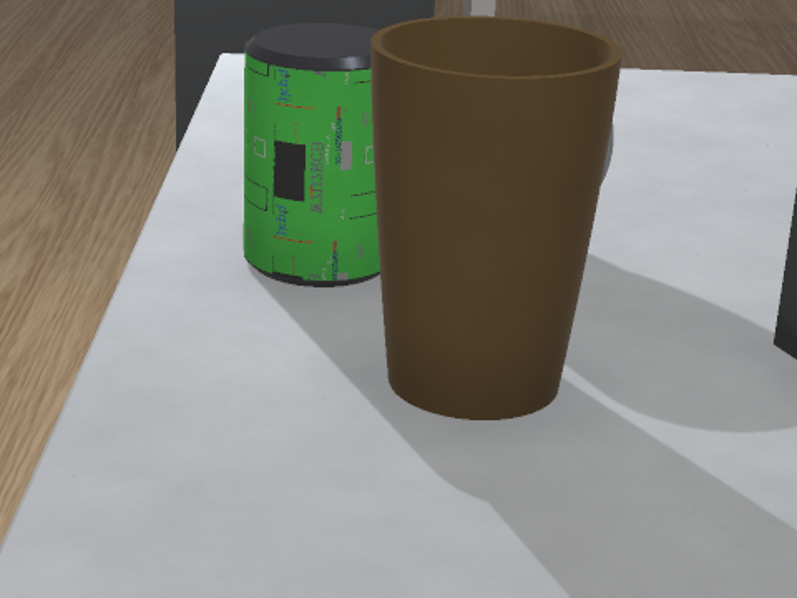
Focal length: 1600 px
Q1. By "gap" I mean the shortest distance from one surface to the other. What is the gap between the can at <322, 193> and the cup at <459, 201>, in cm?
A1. 6.2 cm

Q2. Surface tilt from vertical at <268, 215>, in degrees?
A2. 0°

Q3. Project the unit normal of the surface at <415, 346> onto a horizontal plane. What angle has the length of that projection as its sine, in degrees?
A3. 84°

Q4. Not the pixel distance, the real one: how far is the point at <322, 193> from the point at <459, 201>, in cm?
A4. 15.0 cm

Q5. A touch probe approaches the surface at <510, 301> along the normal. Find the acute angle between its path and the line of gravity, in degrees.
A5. 84°

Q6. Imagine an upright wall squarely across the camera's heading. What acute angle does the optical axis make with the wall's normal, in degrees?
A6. 23°

